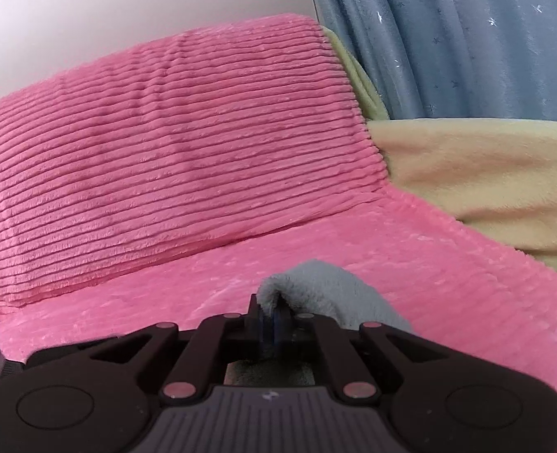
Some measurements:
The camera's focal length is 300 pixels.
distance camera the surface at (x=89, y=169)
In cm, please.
45.4 cm.
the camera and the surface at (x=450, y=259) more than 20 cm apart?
Yes.
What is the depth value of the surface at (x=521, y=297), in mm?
226 mm.
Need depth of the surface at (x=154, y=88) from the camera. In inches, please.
19.2 in.
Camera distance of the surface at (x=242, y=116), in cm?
52.7 cm.
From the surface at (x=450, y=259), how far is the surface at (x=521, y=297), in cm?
10.7 cm.
